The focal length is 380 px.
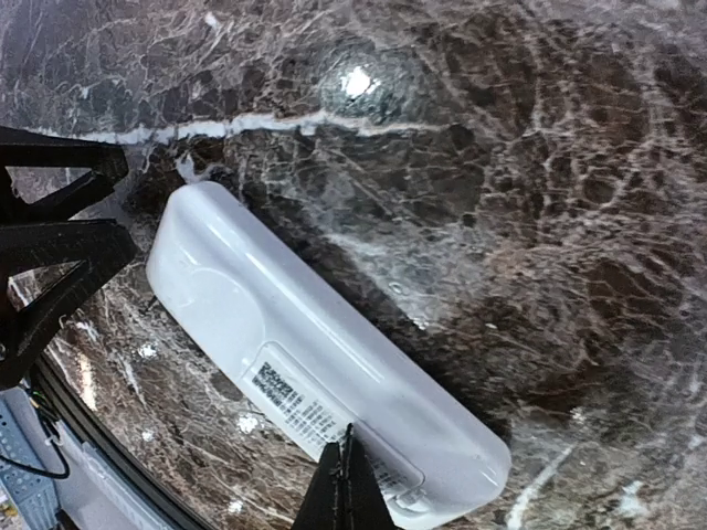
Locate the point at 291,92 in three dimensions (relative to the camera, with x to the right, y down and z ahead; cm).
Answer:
(-1.5, -5.0, 10.1)

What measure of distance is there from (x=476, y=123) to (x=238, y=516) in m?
0.212

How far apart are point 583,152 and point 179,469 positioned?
0.773 ft

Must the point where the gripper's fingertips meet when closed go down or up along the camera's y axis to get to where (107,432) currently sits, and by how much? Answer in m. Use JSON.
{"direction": "down", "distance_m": 0.069}

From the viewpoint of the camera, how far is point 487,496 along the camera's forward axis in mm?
85

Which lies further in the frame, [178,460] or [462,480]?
[178,460]

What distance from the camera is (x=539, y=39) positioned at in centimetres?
7.1

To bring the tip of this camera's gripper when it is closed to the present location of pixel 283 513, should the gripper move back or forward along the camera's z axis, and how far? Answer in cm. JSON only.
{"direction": "forward", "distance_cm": 5.7}

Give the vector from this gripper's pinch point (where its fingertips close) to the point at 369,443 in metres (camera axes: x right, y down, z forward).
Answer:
(0.006, -0.006, -0.003)

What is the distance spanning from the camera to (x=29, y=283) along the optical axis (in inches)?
9.17

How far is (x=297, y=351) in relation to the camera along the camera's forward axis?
94 millimetres

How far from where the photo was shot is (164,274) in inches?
4.46

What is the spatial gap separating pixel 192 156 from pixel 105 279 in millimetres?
52

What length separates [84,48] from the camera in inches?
5.63

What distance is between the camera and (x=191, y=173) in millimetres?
125

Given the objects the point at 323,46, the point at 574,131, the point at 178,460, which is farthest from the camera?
the point at 178,460

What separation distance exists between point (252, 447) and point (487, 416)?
100 mm

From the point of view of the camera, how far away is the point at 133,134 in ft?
0.444

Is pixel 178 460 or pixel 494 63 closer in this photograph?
pixel 494 63

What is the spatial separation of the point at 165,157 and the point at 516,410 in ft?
0.480

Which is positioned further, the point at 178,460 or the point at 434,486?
the point at 178,460

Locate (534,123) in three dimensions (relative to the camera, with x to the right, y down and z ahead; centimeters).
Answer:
(4.5, -3.3, 7.7)

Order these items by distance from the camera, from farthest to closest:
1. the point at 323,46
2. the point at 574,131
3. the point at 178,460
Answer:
the point at 178,460, the point at 323,46, the point at 574,131

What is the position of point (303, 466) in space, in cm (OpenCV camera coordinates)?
(-1.6, 7.9, 13.5)

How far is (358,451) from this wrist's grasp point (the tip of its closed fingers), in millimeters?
11

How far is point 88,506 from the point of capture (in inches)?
13.28
